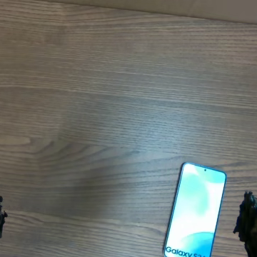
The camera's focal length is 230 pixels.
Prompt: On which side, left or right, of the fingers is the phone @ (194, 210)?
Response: Right

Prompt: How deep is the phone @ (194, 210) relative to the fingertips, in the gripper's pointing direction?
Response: 211 millimetres

